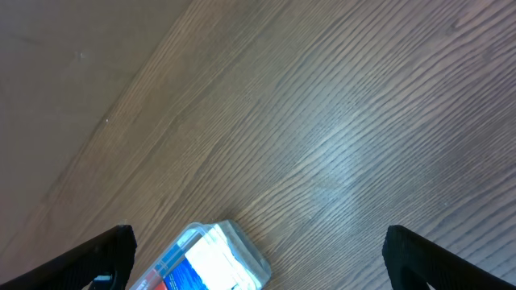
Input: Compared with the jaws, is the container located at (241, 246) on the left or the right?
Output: left
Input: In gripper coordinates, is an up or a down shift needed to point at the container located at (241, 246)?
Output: down
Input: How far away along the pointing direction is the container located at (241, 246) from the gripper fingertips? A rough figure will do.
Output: approx. 22 centimetres
